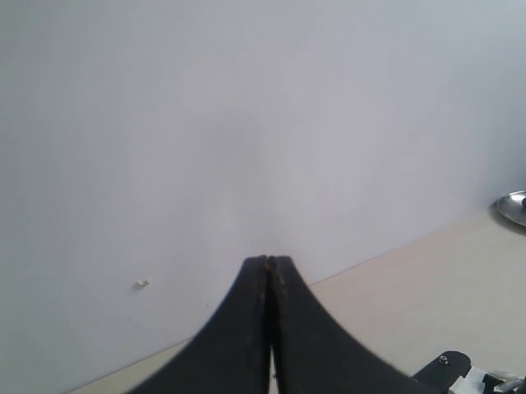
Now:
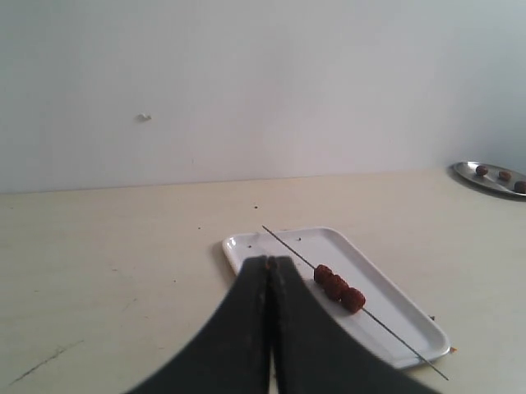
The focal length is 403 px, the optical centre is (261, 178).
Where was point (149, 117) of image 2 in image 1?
[147, 283]
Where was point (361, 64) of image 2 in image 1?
[365, 147]
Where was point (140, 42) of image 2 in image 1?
[115, 215]
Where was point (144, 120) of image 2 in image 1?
[141, 287]
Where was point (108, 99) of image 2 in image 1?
[96, 283]
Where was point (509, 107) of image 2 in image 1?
out of view
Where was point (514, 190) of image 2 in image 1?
out of view
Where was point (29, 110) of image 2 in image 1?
[11, 327]
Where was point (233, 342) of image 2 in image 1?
on the gripper
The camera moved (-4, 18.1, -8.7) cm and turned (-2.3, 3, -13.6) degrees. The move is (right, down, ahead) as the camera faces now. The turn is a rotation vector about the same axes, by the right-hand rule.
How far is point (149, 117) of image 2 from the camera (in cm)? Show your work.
Same point in image 1: (147, 283)
Lens distortion: small
With the camera's turn undone = (147, 283) rotated by (2.3, -3, 13.6) degrees = (105, 235)
Shift in y = 235 - 117 = 118 px
Pixels from centre = 235 - 178 = 57 px
Depth = (focal length × move down - pixels from centre × move ahead) / shift = (403 × 18.1 - 57 × (-8.7)) / 118 = (7294.3 - (-495.9)) / 118 = 7790.2 / 118 = 66.0 cm
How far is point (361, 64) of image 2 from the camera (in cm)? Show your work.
Same point in image 1: (365, 147)
Lens distortion: small
With the camera's turn undone = (365, 147) rotated by (2.3, -3, 13.6) degrees = (349, 154)
Shift in y = 154 - 64 = 90 px
Pixels from centre = 154 - 178 = -24 px
Depth = (focal length × move down - pixels from centre × move ahead) / shift = (403 × 18.1 - (-24) × (-8.7)) / 90 = (7294.3 - 208.8) / 90 = 7085.5 / 90 = 78.7 cm
